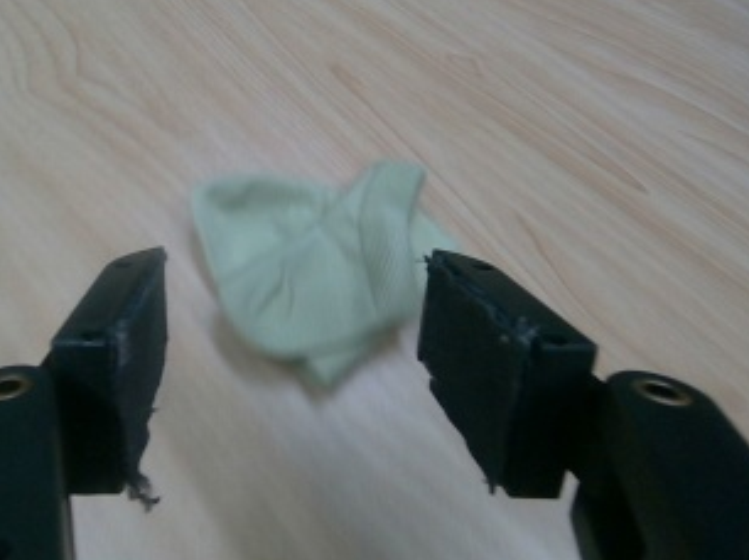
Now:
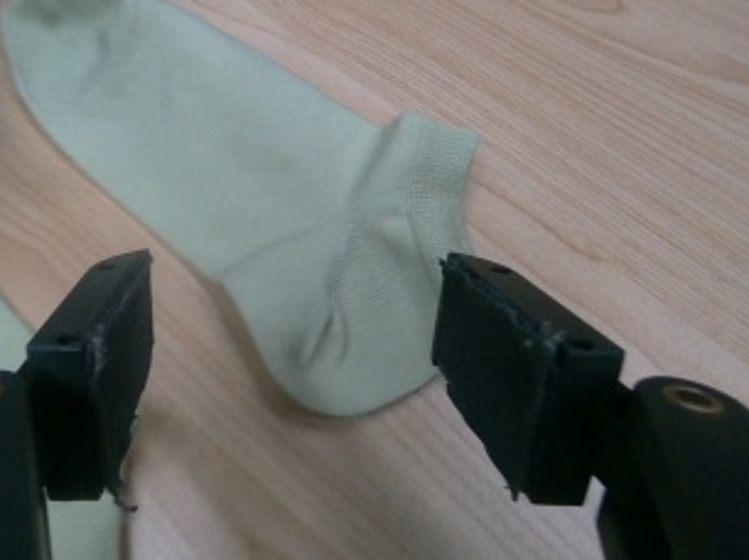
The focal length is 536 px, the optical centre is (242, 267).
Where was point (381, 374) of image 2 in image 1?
out of view
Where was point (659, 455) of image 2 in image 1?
on the gripper
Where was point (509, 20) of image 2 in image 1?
hidden
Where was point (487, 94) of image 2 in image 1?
out of view
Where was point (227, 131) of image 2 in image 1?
out of view
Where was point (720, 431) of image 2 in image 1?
on the gripper
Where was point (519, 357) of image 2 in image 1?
on the gripper
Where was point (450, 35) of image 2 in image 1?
hidden
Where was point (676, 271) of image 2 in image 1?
out of view
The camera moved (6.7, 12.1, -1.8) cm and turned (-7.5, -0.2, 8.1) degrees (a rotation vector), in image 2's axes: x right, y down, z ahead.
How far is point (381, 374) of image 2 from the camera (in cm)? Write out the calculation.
In image 1: out of view, so can't triangulate
Depth by eye ≈ 15.1 cm
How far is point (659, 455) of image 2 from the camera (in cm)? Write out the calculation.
In image 1: it moves with the camera, so can't triangulate
Depth by eye ≈ 5.7 cm
